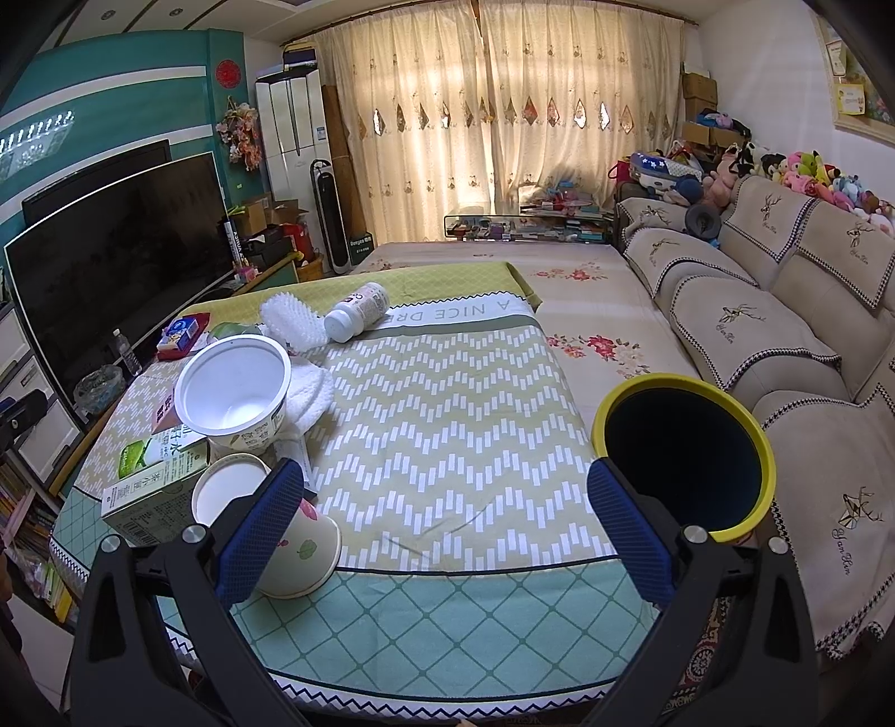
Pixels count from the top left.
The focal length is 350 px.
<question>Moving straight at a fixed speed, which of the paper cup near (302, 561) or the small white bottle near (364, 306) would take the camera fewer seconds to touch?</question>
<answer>the paper cup</answer>
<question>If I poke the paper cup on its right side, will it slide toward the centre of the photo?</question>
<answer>no</answer>
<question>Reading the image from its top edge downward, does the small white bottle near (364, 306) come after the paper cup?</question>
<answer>no</answer>
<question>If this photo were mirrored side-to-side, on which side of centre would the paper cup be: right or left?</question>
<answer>right</answer>
